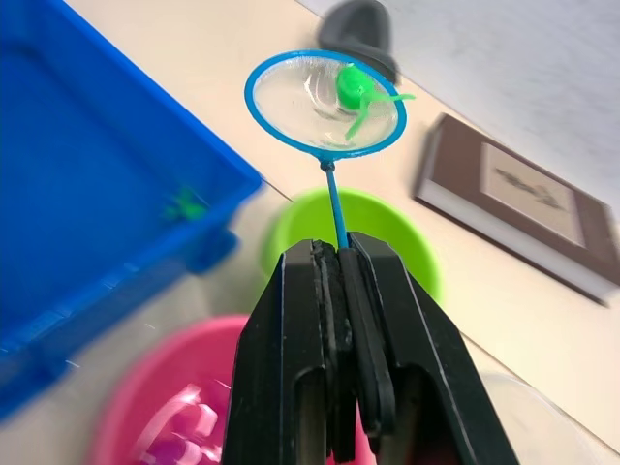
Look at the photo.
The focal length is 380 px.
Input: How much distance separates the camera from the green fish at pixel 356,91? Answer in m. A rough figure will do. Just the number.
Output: 0.19
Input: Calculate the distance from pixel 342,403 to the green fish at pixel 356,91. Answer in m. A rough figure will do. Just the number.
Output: 0.16
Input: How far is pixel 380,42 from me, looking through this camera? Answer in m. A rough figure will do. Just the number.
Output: 0.54
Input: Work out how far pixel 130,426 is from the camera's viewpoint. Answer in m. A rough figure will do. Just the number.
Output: 0.18
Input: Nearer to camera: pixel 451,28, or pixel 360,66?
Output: pixel 360,66
